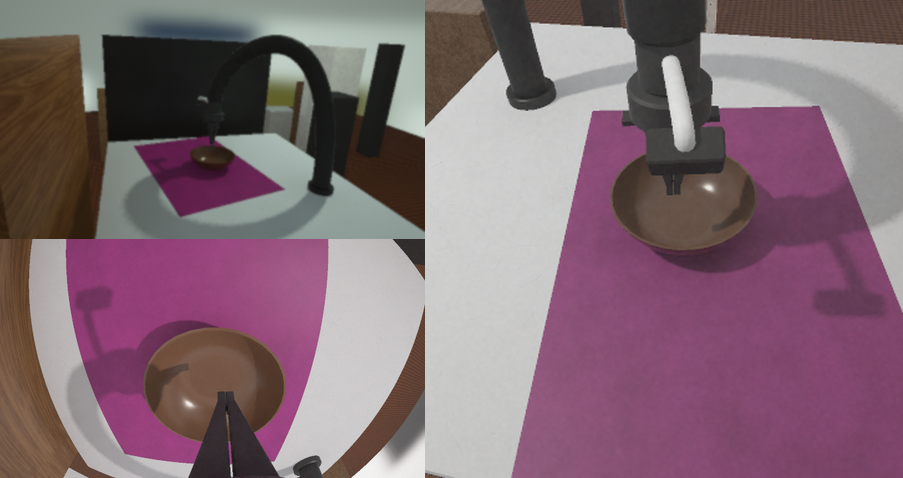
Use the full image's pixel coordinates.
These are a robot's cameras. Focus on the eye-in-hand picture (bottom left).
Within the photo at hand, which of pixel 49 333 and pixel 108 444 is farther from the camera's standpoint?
pixel 108 444

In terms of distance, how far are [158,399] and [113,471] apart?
19.75 inches

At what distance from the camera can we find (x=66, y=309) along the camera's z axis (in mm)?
214

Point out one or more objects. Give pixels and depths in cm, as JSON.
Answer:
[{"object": "bowl", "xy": [207, 372], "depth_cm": 25.3}]

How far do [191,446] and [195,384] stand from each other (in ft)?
0.573

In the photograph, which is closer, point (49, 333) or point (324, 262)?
point (324, 262)

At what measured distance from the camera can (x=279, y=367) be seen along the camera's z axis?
0.191 meters

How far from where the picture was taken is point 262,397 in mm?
245

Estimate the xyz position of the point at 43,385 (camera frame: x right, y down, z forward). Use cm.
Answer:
(-53.2, 8.4, 34.5)

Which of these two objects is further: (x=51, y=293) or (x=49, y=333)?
(x=49, y=333)

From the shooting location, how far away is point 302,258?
18.0 cm

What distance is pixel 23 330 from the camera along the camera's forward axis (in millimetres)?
245

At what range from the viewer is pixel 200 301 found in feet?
0.696

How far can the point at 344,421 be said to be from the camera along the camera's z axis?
315 millimetres

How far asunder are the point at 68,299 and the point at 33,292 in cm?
13.1

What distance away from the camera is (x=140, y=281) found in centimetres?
20.0

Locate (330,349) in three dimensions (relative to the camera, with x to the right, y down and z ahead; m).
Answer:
(0.194, -0.014, 0.236)

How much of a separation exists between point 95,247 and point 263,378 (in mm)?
317
